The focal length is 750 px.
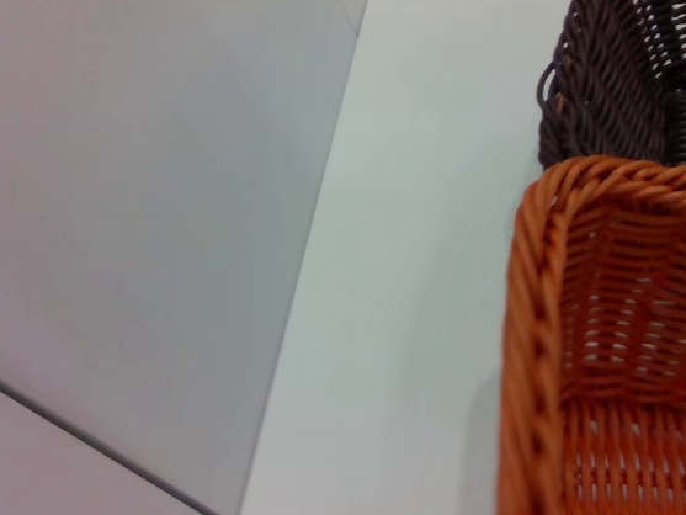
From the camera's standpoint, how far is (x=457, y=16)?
56.1 centimetres

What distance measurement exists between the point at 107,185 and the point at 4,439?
0.385 feet

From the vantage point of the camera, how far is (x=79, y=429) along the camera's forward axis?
318 millimetres

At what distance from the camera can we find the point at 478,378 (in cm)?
39.9

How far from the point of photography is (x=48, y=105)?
31.1 cm

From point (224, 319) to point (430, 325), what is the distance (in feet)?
0.381

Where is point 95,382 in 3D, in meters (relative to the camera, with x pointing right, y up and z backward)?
(-0.108, -0.055, -0.327)

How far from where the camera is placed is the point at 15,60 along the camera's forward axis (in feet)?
0.974

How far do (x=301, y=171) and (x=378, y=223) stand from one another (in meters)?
0.063

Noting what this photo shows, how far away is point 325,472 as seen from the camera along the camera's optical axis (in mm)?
402

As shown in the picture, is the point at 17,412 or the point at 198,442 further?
the point at 198,442

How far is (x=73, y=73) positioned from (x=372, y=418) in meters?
0.231

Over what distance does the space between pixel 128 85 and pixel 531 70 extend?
273 millimetres

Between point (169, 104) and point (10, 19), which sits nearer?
point (10, 19)

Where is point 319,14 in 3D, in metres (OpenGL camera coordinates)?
(-0.017, 0.172, -0.531)

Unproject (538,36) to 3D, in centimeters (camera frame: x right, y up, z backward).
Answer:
(13.2, 15.0, -51.6)

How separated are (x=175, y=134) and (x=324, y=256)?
144mm

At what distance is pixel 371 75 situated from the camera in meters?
0.568

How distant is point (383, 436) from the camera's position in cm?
40.2

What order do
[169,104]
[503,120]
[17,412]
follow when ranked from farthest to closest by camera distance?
[503,120] > [169,104] > [17,412]

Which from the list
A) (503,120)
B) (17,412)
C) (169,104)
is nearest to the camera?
(17,412)

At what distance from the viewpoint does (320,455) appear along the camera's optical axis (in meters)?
0.409
